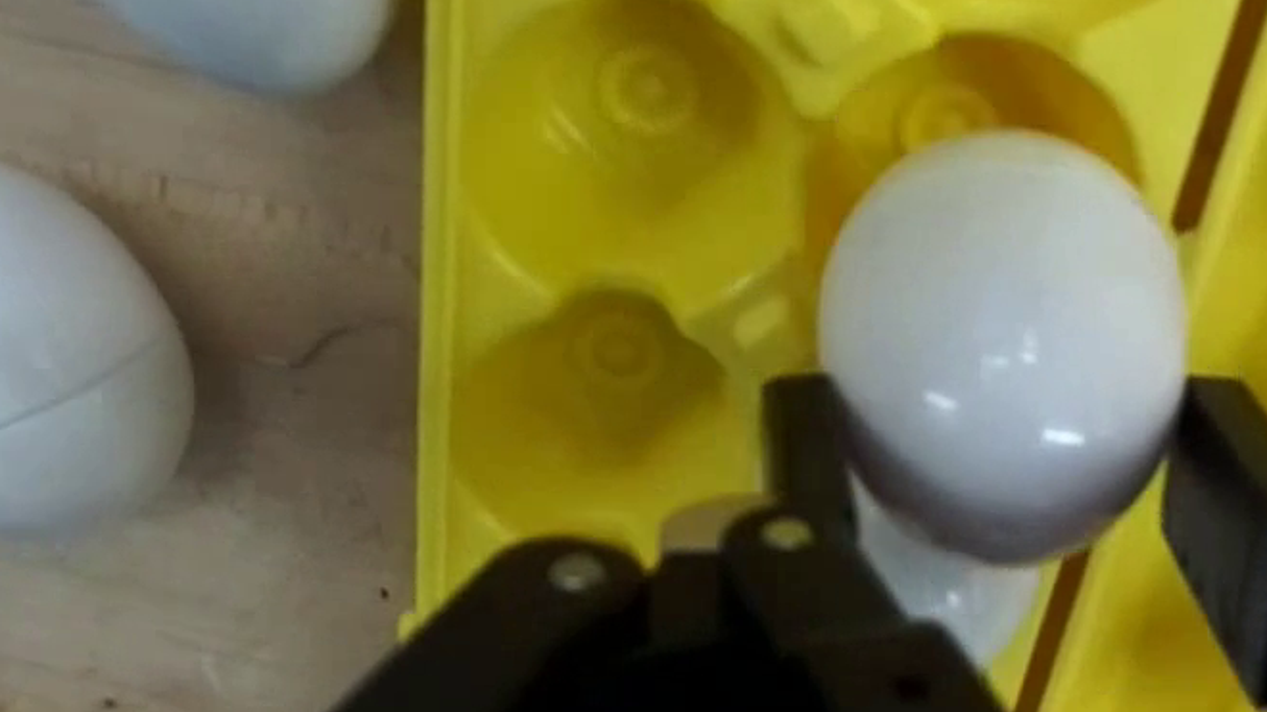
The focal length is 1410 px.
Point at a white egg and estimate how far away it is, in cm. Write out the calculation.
Position in the image: (1008, 331)
Opposite edges: (836, 245), (1135, 497)
Span in the image = √((1135 − 836)² + (497 − 245)²) = 391 px
Physical span ≈ 4.6 cm
Depth = focal length × physical span / span in the image = 1410 × 4.6 / 391 = 16.6 cm
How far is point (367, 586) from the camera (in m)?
0.273
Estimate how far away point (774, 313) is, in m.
0.202
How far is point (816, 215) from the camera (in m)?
0.199
